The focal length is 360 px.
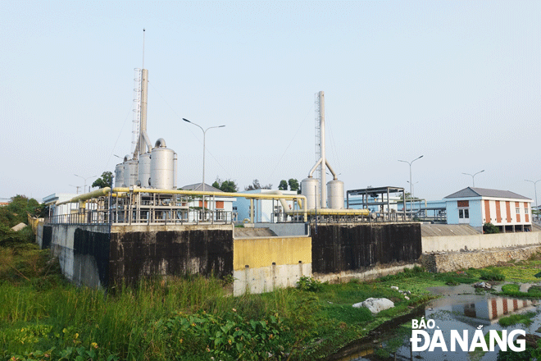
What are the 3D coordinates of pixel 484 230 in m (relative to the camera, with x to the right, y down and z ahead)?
(25.95, 6.03, 43.91)

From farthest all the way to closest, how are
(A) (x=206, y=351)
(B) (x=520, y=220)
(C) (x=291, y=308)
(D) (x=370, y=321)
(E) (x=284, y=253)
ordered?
1. (B) (x=520, y=220)
2. (E) (x=284, y=253)
3. (D) (x=370, y=321)
4. (C) (x=291, y=308)
5. (A) (x=206, y=351)

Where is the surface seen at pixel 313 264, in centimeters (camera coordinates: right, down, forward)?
(275, 536, 2306)

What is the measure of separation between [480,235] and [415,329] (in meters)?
27.3

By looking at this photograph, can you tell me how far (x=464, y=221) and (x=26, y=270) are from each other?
46.2 meters

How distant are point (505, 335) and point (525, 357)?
3364 millimetres

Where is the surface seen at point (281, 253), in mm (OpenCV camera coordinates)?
(659, 4323, 21531)

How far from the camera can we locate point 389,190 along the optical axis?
32719mm

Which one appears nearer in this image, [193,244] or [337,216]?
[193,244]

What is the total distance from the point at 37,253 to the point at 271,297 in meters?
17.5

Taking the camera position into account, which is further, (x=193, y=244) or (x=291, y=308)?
(x=193, y=244)

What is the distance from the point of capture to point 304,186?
101ft

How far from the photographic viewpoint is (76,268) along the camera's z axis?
1961cm

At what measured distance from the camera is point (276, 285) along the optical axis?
21.0 m

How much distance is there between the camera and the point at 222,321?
11.5m

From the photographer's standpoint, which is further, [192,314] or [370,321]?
[370,321]

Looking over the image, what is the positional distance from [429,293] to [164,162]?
60.2ft

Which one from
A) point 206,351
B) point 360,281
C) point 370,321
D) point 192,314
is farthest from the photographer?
point 360,281

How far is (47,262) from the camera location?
76.4ft

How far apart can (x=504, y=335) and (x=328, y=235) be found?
11308 mm

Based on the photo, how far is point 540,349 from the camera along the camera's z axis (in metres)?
10.9

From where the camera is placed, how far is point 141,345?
30.7ft

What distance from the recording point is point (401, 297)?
2106 cm
